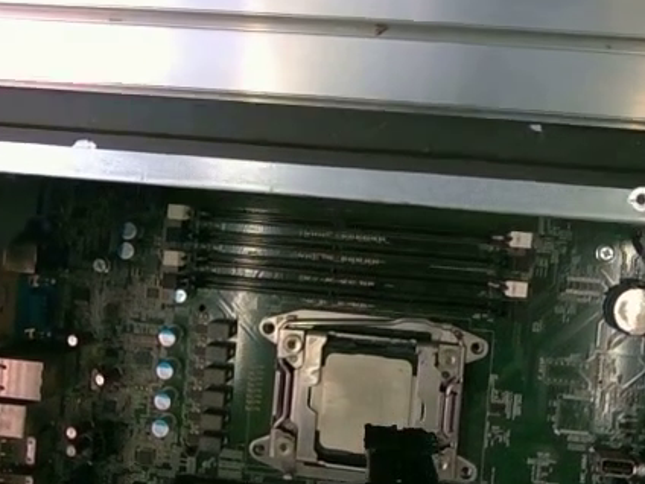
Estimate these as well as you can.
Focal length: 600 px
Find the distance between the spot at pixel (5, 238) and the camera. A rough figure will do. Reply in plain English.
In this image, the depth of the spot at pixel (5, 238) is roughly 0.24 metres.

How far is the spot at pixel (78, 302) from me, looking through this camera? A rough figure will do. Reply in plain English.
The distance between the lens and the spot at pixel (78, 302) is 0.29 metres.

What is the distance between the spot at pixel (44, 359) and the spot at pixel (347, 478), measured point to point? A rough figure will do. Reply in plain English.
The spot at pixel (44, 359) and the spot at pixel (347, 478) are 0.14 metres apart.

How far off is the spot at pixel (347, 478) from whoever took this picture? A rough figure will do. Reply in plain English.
Seen from the camera, the spot at pixel (347, 478) lies at a depth of 0.27 metres.

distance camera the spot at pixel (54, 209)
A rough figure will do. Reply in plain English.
The depth of the spot at pixel (54, 209) is 0.30 metres.

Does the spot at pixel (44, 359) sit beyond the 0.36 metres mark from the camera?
No

